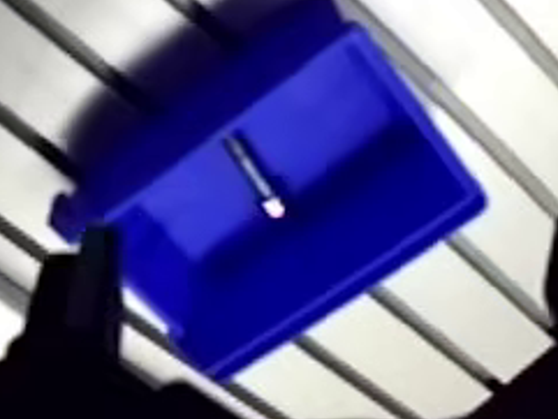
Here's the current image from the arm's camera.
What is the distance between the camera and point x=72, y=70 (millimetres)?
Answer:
404
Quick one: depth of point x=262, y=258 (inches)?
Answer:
17.5
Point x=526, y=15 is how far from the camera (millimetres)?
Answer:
414
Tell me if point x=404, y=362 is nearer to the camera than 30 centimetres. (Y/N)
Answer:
N
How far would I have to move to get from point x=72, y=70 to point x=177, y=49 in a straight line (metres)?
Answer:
0.050
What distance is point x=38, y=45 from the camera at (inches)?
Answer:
15.6
